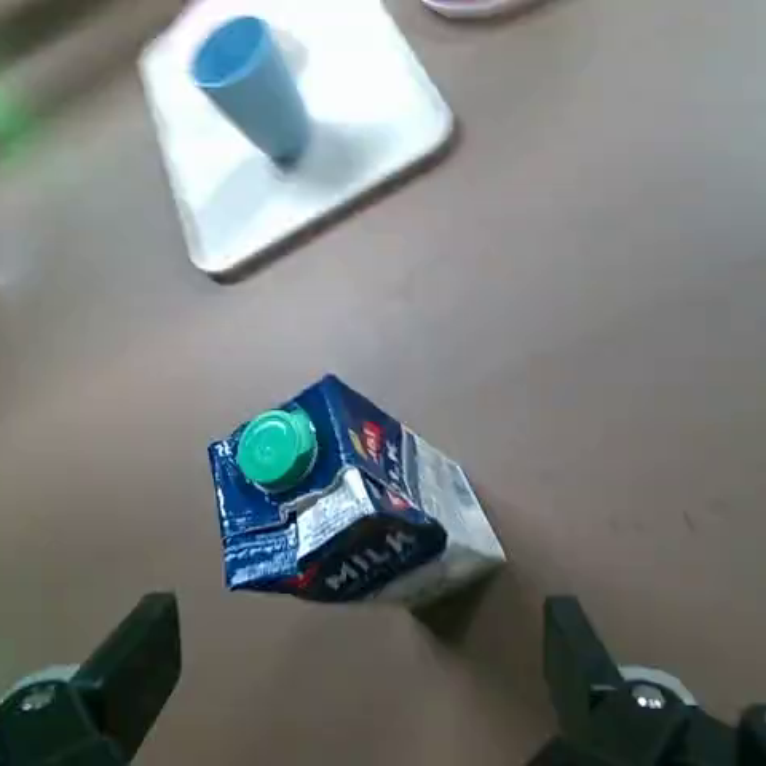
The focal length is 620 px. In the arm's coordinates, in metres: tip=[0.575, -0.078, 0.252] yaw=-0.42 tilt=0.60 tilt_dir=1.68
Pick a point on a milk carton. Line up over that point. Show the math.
Milk carton: pixel (342, 505)
Spot straight below the gripper: (524, 624)
Error right in the picture ≈ -0.035 m
Error up in the picture ≈ 0.038 m
Picture right, in the arm's axes = (cos(yaw), sin(yaw)) = (cos(-0.42), sin(-0.42)) = (0.913, -0.408)
Picture up, in the arm's axes = (-sin(yaw), cos(yaw)) = (0.408, 0.913)
Move = error right × picture right + error up × picture up = -0.035 × (0.913, -0.408) + 0.038 × (0.408, 0.913) = (-0.016, 0.049) m
New position = tip + move = (0.575, -0.078) + (-0.016, 0.049) = (0.559, -0.029) m
Length of the move = √((-0.016)² + 0.049²) = 0.052 m
Already lined up (within 0.02 m)? 0.052 ≥ 0.02, so no
